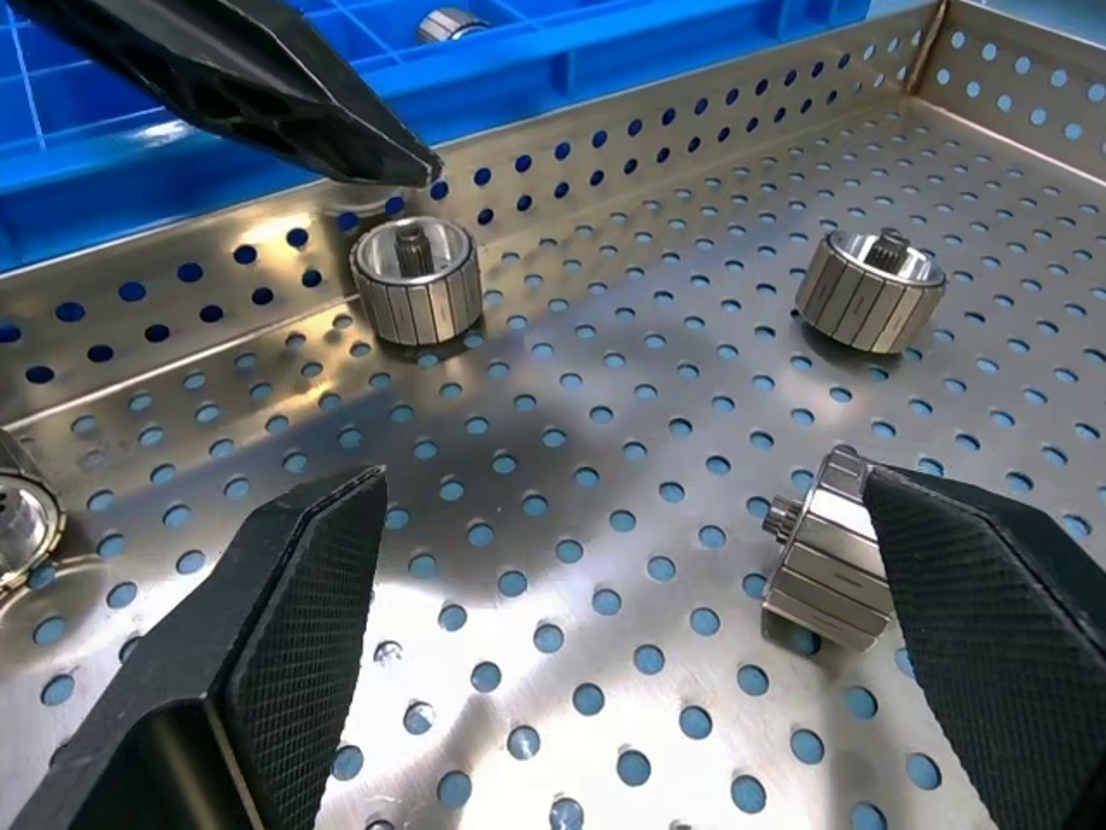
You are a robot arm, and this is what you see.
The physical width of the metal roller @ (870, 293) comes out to 3.8 cm.
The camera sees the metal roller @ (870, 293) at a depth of 20.1 cm.
